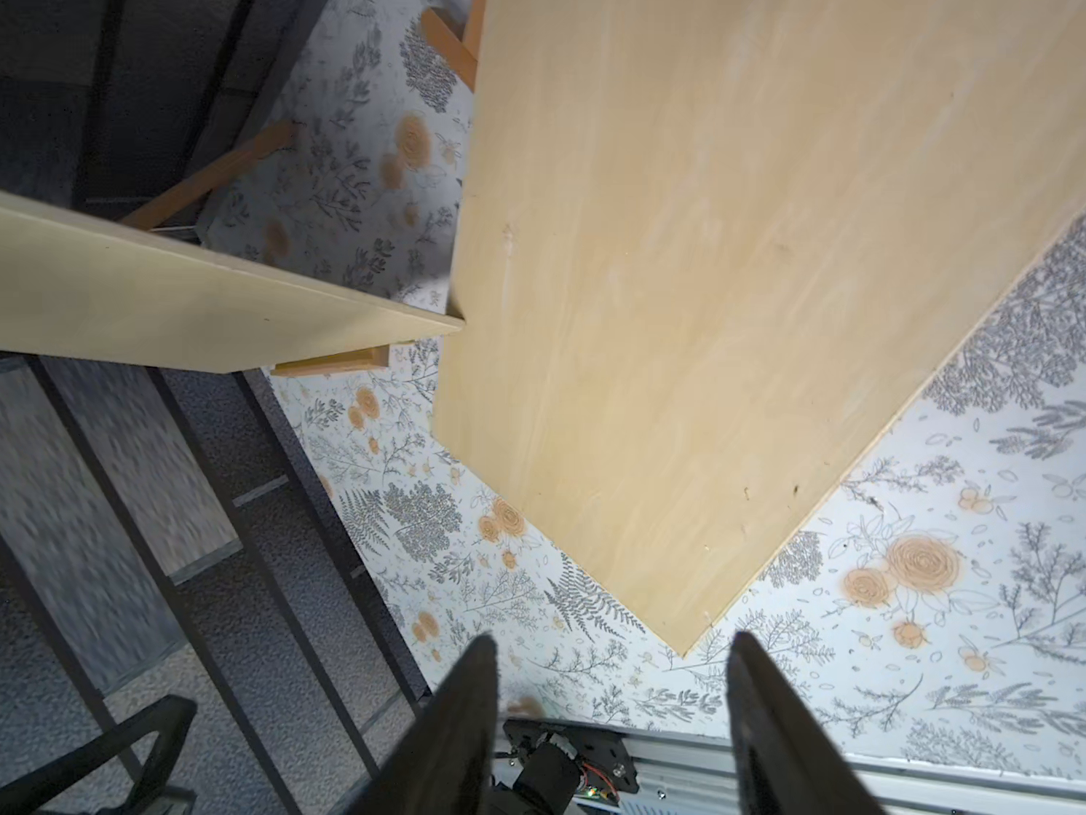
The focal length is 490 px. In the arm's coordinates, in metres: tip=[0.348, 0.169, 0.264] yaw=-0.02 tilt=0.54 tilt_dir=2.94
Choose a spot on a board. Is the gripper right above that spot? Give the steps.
Board: pixel (787, 143)
Where the gripper would land: (799, 372)
Error right in the picture ≈ -0.017 m
Error up in the picture ≈ 0.096 m
Picture right, in the arm's axes = (cos(yaw), sin(yaw)) = (cos(-0.02), sin(-0.02)) = (1.000, -0.020)
Picture up, in the arm's axes = (-sin(yaw), cos(yaw)) = (0.020, 1.000)
Move = error right · picture right + error up · picture up = -0.017 · (1.000, -0.020) + 0.096 · (0.020, 1.000) = (-0.015, 0.096) m
Target = tip + move = (0.348, 0.169) + (-0.015, 0.096) = (0.333, 0.265) m
Length of the move = √((-0.015)² + 0.096²) = 0.097 m
Lined up (within 0.02 m)? 0.097 ≥ 0.02, so no
